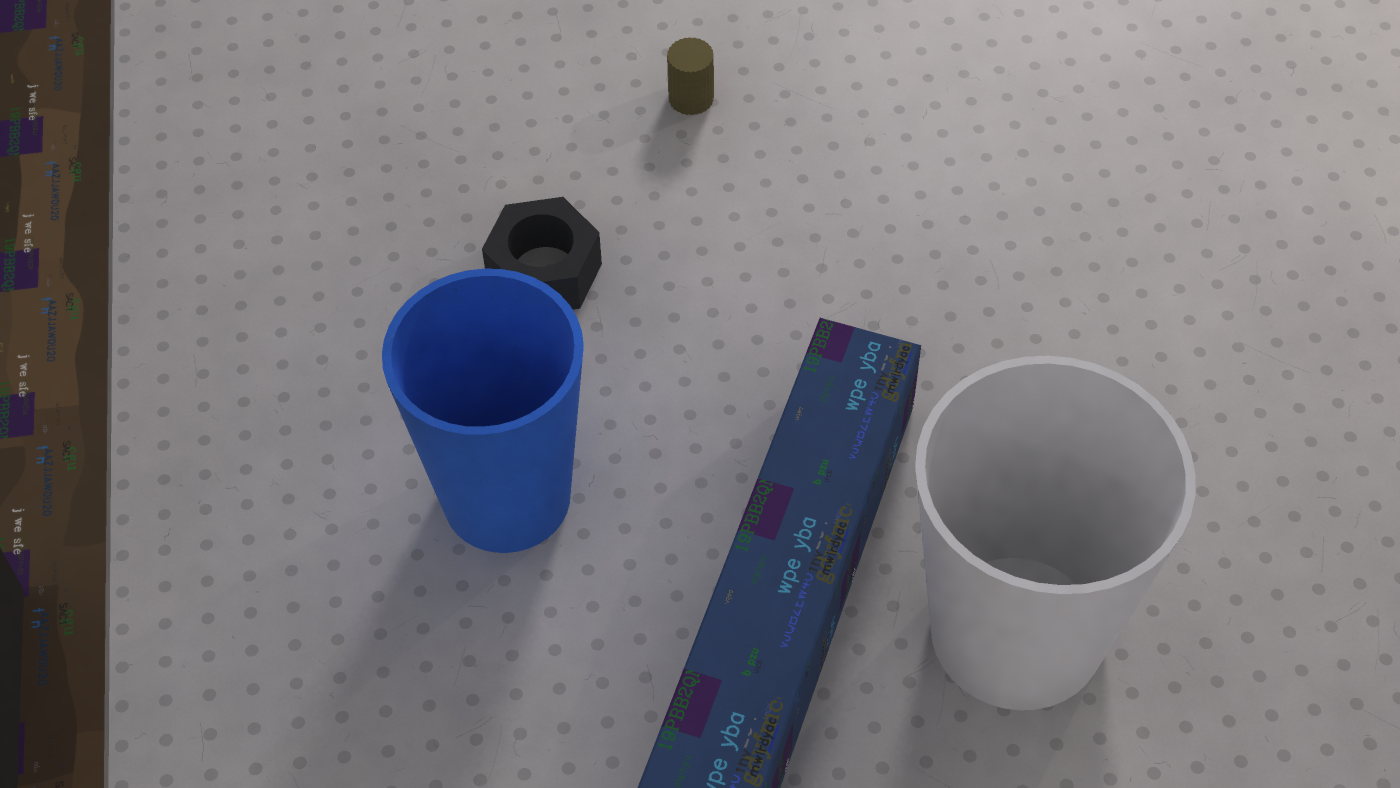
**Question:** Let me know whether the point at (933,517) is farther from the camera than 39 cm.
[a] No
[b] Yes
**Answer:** b

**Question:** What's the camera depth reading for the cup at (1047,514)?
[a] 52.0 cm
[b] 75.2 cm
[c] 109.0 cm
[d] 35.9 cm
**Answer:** b

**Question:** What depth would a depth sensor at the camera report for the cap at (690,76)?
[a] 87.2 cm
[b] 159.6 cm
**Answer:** a

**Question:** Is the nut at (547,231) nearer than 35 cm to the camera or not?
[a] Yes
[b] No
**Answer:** b

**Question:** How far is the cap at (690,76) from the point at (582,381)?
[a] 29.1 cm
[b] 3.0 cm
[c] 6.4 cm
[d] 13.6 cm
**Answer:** d

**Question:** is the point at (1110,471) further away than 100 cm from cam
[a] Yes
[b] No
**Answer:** b

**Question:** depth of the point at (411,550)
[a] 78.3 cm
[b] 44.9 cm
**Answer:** a

